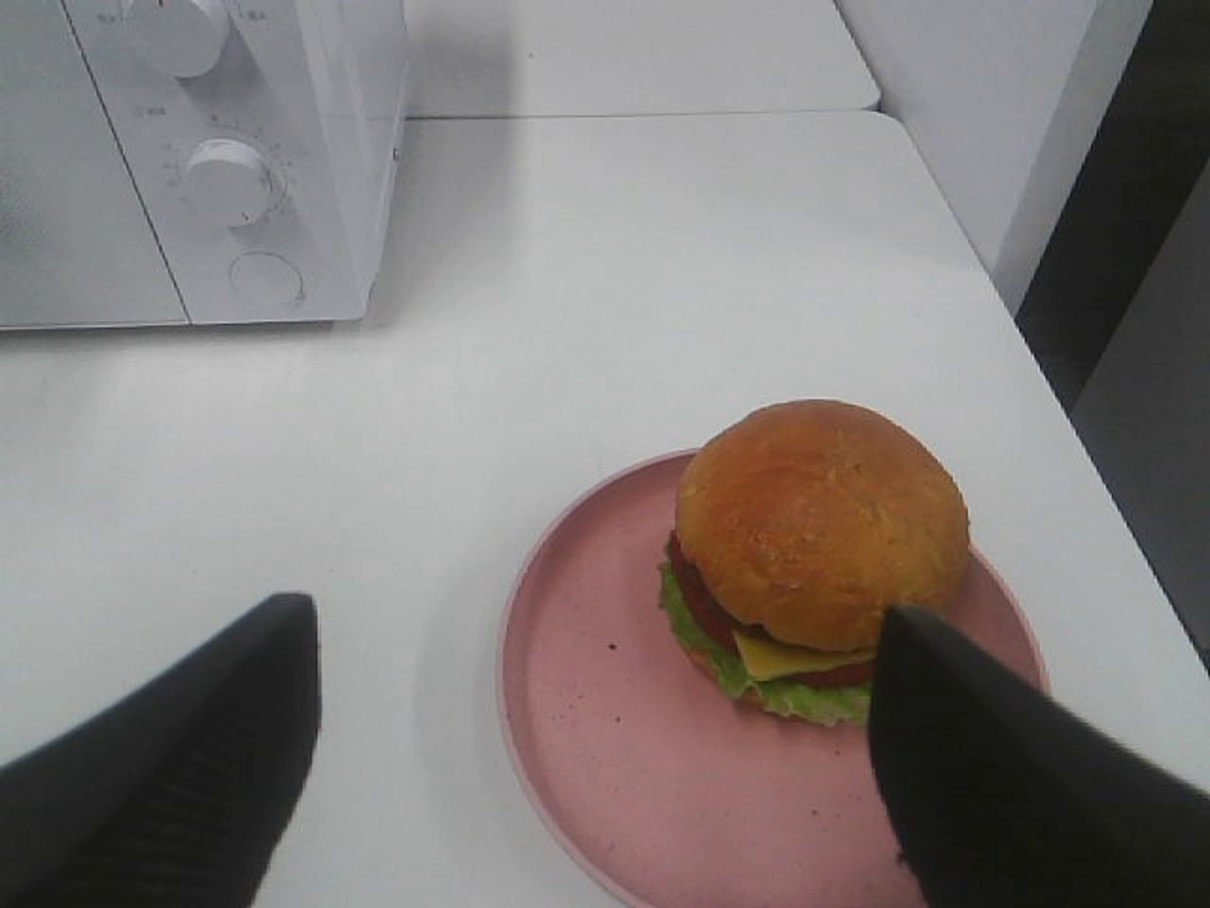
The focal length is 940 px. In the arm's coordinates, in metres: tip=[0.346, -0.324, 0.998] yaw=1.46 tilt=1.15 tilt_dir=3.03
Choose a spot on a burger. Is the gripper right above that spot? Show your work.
Burger: pixel (817, 549)
Where the gripper would land: below the image
Gap right in the image ~ 0.077 m
Gap up in the image ~ 0.128 m
Image right, in the arm's axes = (cos(yaw), sin(yaw)) = (cos(1.46), sin(1.46)) = (0.111, 0.994)
Image up, in the arm's axes = (-sin(yaw), cos(yaw)) = (-0.994, 0.111)
Move = gap right * image right + gap up * image up = 0.077 * (0.111, 0.994) + 0.128 * (-0.994, 0.111) = (-0.119, 0.091) m
New position = tip + move = (0.346, -0.324) + (-0.119, 0.091) = (0.227, -0.233) m
Length of the move = sqrt((-0.119)**2 + 0.091**2) = 0.150 m
Lined up (within 0.02 m)? 0.150 >= 0.02, so no
